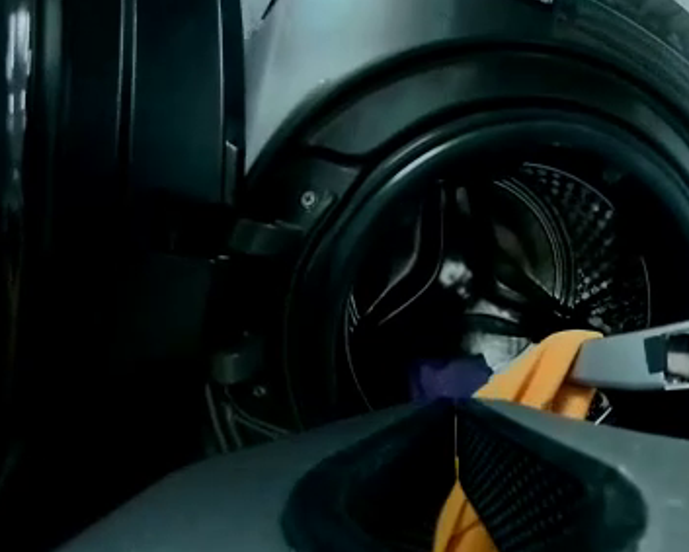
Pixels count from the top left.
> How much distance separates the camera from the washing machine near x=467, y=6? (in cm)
about 13.8 cm
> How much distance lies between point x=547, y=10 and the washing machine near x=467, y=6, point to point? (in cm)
about 6.1 cm
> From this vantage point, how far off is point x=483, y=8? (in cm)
about 13.6 cm
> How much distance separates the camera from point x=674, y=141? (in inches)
about 4.7 in
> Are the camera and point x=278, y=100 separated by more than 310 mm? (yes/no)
no
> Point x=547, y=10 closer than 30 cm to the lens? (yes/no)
yes
